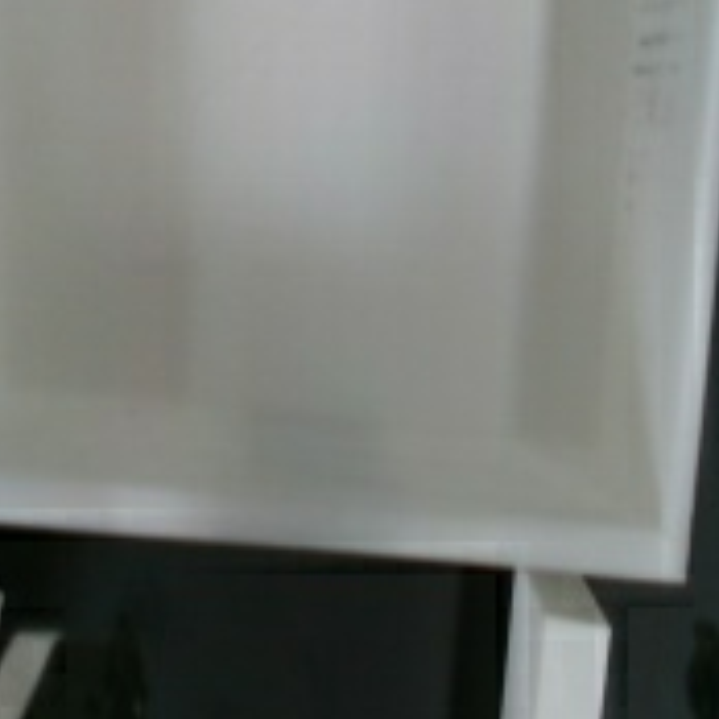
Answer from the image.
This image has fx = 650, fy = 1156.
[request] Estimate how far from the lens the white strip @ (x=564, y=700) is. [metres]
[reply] 0.202 m
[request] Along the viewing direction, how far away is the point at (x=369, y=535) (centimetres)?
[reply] 10.2 cm
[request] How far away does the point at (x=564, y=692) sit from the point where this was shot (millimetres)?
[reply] 201 mm
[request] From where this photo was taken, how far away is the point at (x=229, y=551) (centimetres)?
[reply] 22.2 cm
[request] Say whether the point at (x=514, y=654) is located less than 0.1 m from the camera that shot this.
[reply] No
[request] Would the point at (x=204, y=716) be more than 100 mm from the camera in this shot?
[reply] Yes
